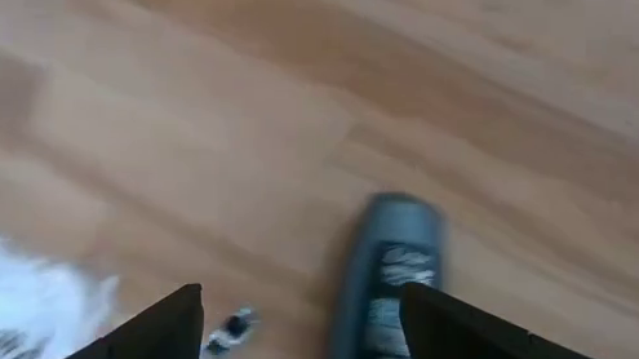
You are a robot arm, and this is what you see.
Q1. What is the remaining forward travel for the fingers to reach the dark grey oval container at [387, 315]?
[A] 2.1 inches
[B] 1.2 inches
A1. A

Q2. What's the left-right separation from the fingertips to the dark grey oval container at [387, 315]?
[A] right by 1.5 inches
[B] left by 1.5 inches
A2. A

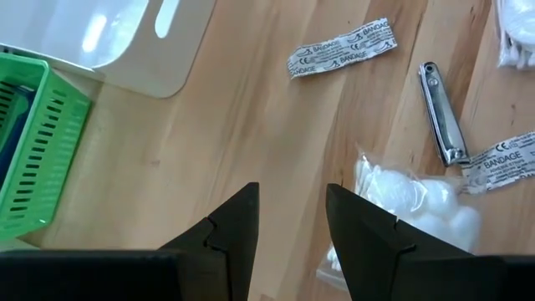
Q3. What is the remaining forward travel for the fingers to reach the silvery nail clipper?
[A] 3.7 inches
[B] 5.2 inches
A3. A

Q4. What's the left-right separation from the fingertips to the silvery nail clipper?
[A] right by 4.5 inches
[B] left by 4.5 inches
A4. A

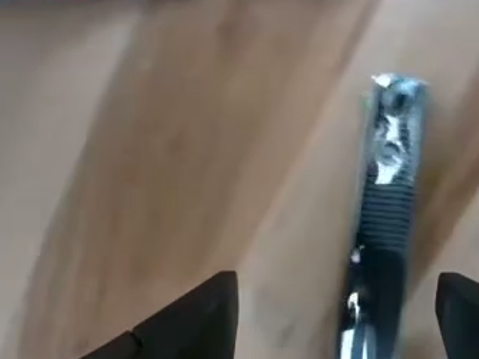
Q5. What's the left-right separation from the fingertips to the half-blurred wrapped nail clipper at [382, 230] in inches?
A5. Right by 0.4 inches

